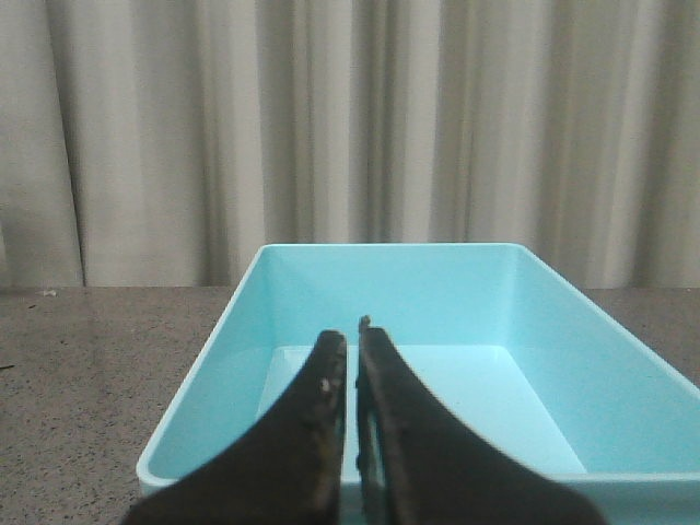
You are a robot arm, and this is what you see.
1. depth from camera for the spot at (552, 337)
(in mm) A rough figure will do. Use a full sentence.
The distance from the camera to the spot at (552, 337) is 400mm.
2. Is the separation between the spot at (311, 467) and the camera under 27mm?
no
3. What depth does the camera see the spot at (264, 406) at, in mm? A rough figure will do. Use a full sentence.
The z-distance from the camera to the spot at (264, 406) is 412mm.
4. Straight-line distance, the spot at (652, 438) to the spot at (525, 229), in mm? A rough figure will do. Use a full sentence.
As the crow flies, the spot at (652, 438) to the spot at (525, 229) is 412mm.
5. Taking 700mm as the threshold, is the spot at (545, 372) beyond it from the camera?
no
